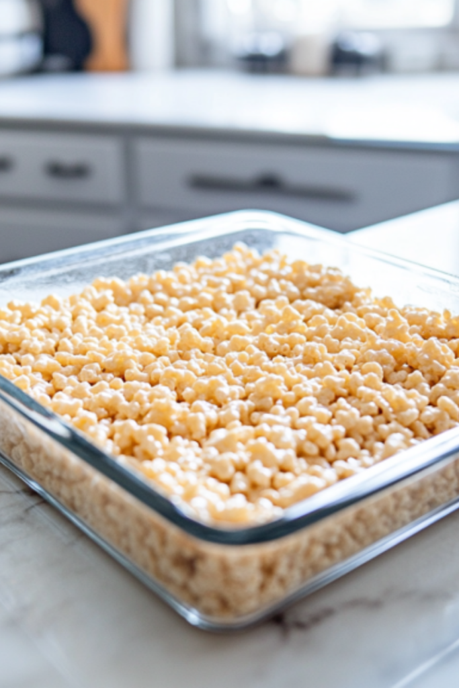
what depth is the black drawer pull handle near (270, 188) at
1.79m
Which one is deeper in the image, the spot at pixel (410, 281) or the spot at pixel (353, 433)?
The spot at pixel (410, 281)
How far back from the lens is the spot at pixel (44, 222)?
1.91m
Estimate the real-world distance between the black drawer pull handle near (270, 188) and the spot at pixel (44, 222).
0.37m
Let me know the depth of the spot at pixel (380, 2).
2.18m
